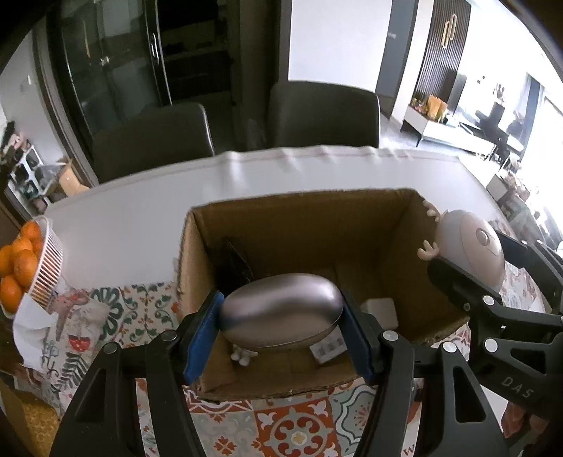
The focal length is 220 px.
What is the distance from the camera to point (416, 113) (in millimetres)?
1789

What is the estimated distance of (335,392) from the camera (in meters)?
0.214

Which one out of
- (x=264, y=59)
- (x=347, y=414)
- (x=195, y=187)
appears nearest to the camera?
(x=347, y=414)

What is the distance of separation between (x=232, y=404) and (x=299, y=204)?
0.246 metres

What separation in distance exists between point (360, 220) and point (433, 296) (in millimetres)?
121

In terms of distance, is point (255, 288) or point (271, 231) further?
point (271, 231)

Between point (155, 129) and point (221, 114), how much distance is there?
200.8 centimetres

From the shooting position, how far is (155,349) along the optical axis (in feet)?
0.204

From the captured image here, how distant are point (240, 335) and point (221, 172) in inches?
15.90

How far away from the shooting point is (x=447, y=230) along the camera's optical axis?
10.7cm

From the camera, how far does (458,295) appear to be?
0.081 metres

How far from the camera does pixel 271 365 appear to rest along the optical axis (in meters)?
0.231

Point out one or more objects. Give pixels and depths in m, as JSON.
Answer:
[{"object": "open cardboard box", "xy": [372, 225], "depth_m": 0.229}, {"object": "silver oval case", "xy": [281, 309], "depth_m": 0.093}, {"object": "white block", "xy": [381, 310], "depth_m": 0.257}]

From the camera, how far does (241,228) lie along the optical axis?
0.639 ft

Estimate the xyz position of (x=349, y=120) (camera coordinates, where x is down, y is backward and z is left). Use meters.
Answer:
(-0.391, -0.607, -0.231)

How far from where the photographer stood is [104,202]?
38.6 centimetres

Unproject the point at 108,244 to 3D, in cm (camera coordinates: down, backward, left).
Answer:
(1.0, -32.4, 33.1)

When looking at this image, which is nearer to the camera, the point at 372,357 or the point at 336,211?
the point at 372,357
